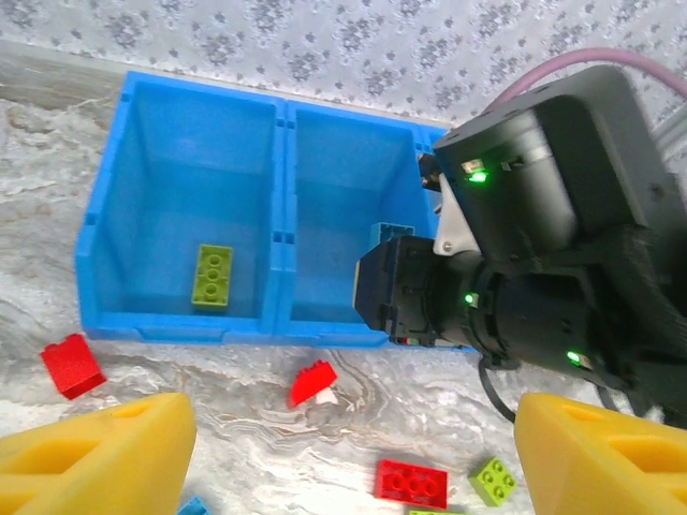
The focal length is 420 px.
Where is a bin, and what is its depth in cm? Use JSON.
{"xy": [177, 325], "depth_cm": 35.1}
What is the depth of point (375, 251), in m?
0.28
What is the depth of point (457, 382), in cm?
46.0
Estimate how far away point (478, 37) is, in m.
0.57
